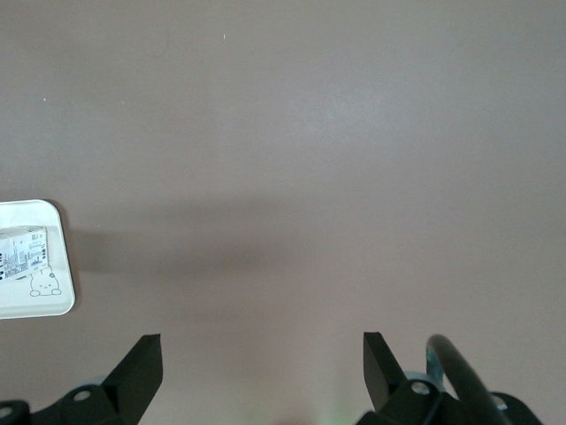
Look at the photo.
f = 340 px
The picture puts pixel (369, 226) at a depth of 0.606 meters.
Measured from the camera, pixel (199, 405) is 0.680 meters away.
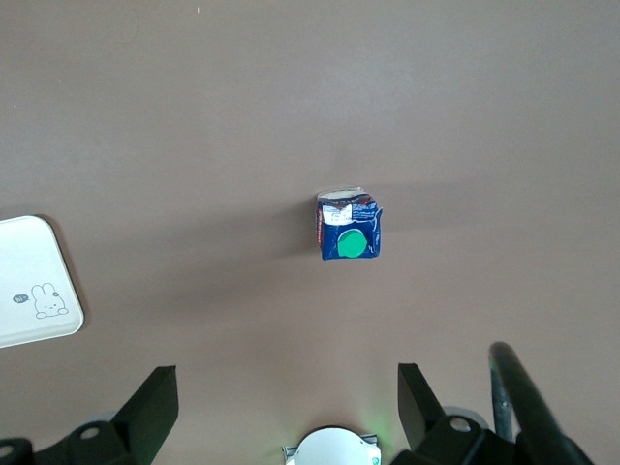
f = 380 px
The picture puts pixel (310, 104) at a depth of 0.581 meters.
Measured from the camera, pixel (484, 382) is 0.695 meters away.
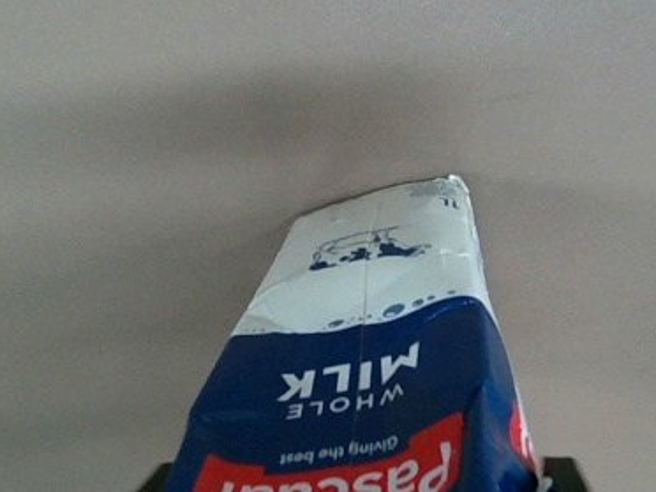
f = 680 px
The picture puts pixel (168, 71) at a depth of 0.269 meters.
Measured from the camera, pixel (637, 50) is 0.249 meters away.
